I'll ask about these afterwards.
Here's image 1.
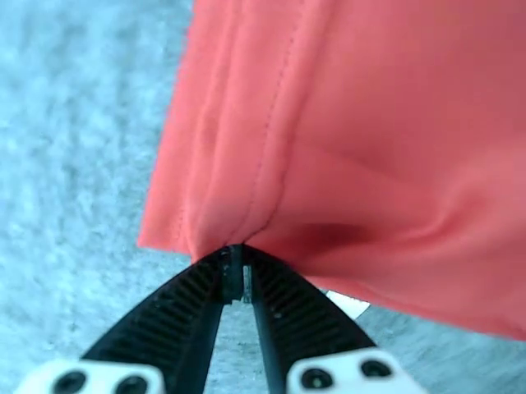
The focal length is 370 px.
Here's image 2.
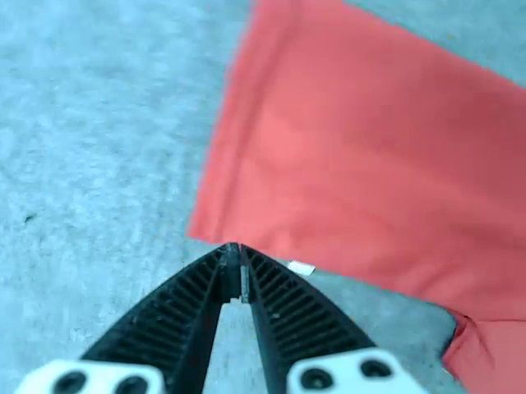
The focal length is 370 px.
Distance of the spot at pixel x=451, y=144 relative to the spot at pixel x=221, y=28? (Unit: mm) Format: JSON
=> {"estimate_mm": 144}
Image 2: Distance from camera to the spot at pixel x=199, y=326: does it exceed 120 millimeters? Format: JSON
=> {"estimate": false}
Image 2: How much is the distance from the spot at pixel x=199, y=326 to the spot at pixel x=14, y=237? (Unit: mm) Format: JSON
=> {"estimate_mm": 188}
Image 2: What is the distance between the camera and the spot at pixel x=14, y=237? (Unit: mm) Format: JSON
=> {"estimate_mm": 227}
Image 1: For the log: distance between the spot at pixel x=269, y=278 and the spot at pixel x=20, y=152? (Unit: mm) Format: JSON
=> {"estimate_mm": 72}
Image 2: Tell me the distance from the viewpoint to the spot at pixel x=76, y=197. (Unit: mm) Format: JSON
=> {"estimate_mm": 221}
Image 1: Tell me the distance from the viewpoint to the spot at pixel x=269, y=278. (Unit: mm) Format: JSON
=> {"estimate_mm": 106}
